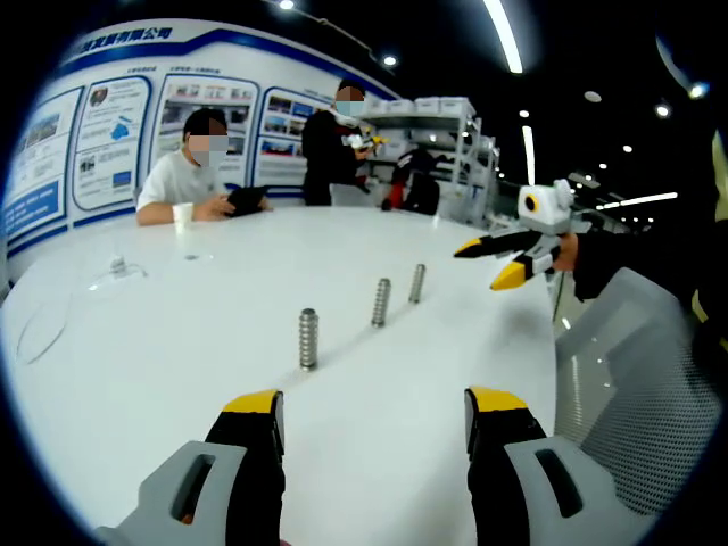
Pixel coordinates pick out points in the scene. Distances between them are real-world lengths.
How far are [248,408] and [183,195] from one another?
3.353 ft

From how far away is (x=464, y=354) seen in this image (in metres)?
0.249

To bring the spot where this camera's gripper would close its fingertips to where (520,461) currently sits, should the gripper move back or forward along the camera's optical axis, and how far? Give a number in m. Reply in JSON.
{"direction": "back", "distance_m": 0.070}

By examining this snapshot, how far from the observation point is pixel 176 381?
143 millimetres

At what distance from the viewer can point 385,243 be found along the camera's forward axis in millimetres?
661

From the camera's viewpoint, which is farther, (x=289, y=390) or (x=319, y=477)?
(x=289, y=390)

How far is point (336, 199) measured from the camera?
142.1 centimetres

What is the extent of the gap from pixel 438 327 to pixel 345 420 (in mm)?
181

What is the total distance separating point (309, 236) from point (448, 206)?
1.883m

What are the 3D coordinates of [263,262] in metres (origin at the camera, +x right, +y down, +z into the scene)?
(-0.200, -0.032, 0.420)

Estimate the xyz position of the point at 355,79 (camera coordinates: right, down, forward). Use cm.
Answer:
(-18.5, -251.3, 224.9)

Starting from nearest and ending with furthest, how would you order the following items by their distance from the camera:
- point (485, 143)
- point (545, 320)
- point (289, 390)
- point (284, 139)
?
point (289, 390) < point (545, 320) < point (284, 139) < point (485, 143)

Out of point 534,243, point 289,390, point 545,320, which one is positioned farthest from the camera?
point 545,320

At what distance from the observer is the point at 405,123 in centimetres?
246.5

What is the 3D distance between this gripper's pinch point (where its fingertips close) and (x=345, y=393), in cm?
7.8

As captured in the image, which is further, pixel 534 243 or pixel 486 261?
pixel 486 261

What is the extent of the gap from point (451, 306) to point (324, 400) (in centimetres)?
25.2

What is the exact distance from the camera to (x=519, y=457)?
4.7 cm

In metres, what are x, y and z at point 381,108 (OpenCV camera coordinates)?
(0.138, -2.063, 2.383)

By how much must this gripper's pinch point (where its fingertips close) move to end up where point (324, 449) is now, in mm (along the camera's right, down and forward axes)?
(-34, 55, 14)

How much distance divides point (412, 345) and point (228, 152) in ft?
7.300

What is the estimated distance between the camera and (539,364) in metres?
0.233

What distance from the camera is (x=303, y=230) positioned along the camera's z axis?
0.690 m

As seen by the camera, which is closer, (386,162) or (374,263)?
(374,263)

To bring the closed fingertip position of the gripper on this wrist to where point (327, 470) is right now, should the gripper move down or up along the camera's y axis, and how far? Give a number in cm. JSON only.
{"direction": "down", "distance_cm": 6.1}

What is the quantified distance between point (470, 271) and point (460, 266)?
1.30 inches

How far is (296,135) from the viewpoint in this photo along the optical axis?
208.1 cm
